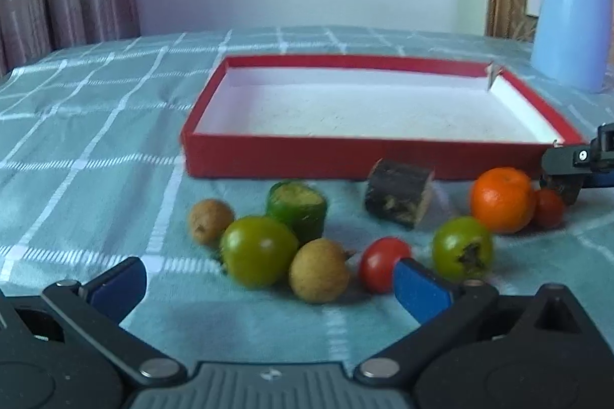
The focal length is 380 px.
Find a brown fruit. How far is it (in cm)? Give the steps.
Position in the image: (209, 217)
Opposite edges: (194, 241), (221, 201)
Apparent span = sqrt((221 - 194)**2 + (241 - 201)**2) = 48 px
Real span ~ 2.6 cm
Distance = focal length * real span / apparent span = 380 * 2.6 / 48 = 20.6 cm
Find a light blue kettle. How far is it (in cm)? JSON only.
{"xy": [573, 30], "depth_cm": 42.6}
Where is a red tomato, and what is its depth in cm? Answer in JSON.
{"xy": [377, 263], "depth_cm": 16.6}
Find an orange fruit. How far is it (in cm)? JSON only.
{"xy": [503, 194], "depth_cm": 19.1}
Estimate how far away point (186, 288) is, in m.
0.18
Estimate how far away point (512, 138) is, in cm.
30.1
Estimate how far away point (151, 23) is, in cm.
131.1
